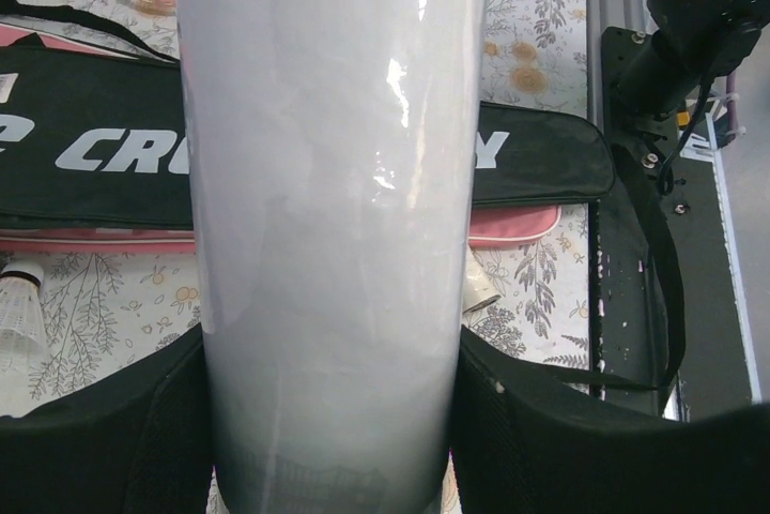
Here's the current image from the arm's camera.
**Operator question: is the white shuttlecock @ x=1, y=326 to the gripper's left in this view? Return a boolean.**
true

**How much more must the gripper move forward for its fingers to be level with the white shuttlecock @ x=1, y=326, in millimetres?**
70 mm

